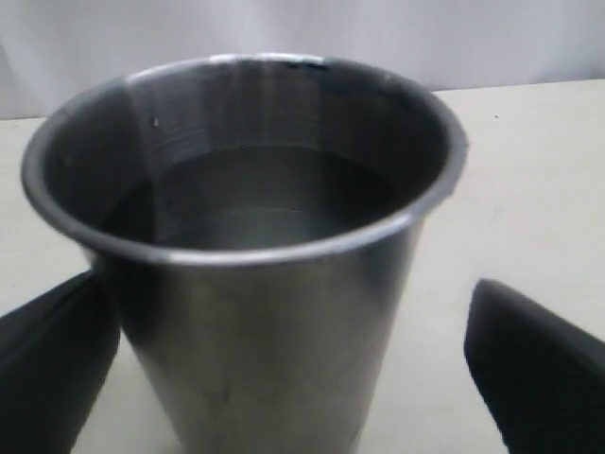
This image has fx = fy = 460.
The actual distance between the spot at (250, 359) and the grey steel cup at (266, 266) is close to 1.1 inches.
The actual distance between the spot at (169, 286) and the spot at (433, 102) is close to 2.8 inches.
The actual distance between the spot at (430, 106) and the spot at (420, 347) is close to 4.9 inches.
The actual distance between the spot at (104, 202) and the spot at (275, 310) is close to 2.6 inches.
